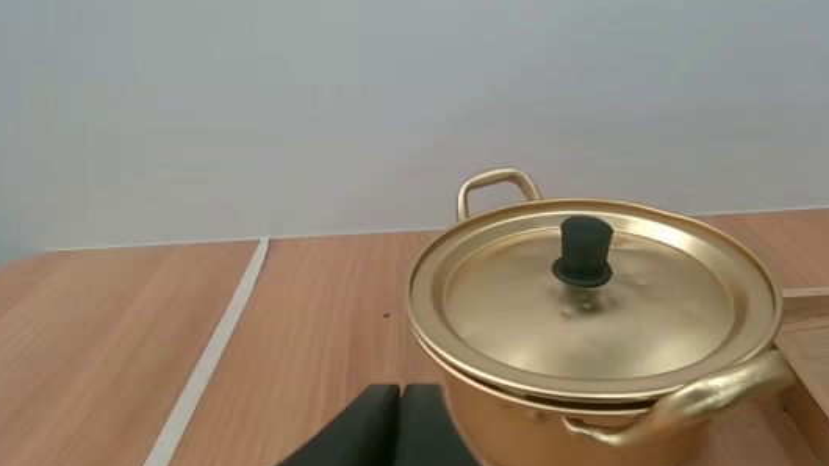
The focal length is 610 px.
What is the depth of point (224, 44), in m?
0.414
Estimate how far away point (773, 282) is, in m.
0.269
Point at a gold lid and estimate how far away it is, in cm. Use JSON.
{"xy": [689, 305], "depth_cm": 26.3}
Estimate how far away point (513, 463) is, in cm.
26.5
